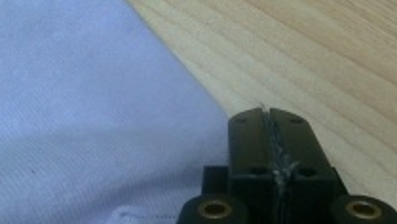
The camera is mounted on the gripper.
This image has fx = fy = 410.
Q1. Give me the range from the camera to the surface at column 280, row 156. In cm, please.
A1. About 8.3 cm

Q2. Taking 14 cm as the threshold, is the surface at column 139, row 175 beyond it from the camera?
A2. No

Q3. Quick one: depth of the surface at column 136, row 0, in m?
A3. About 0.142 m

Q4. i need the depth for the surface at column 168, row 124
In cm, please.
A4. About 10.2 cm

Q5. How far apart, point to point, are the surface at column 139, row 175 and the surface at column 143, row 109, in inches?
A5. About 0.7 in

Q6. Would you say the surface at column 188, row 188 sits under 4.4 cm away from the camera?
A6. No

